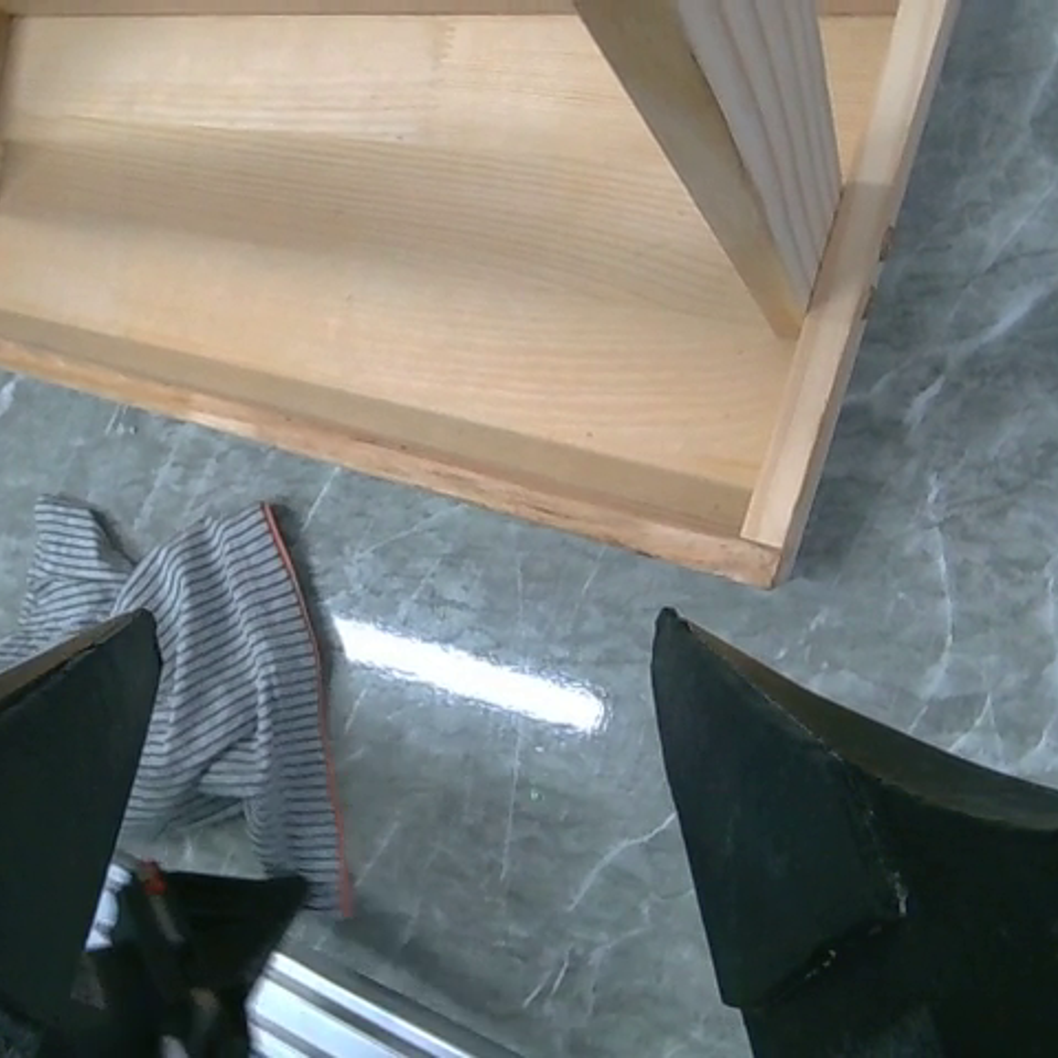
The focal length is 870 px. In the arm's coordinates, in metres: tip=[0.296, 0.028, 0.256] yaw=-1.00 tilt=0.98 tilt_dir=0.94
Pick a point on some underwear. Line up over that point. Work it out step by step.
Underwear: at (228, 662)
Spot straight below the gripper: (705, 572)
Offset right in the picture ≈ -0.260 m
Offset up in the picture ≈ -0.055 m
Picture right, in the arm's axes = (cos(yaw), sin(yaw)) = (cos(-1.00), sin(-1.00)) = (0.540, -0.841)
Picture up, in the arm's axes = (-sin(yaw), cos(yaw)) = (0.841, 0.540)
Move = offset right · picture right + offset up · picture up = -0.260 · (0.540, -0.841) + (-0.055) · (0.841, 0.540) = (-0.187, 0.189) m
New position = tip + move = (0.296, 0.028) + (-0.187, 0.189) = (0.109, 0.217) m
Distance to move = √((-0.187)² + 0.189²) = 0.266 m
Lined up before moving (within 0.02 m)? 0.266 ≥ 0.02, so no
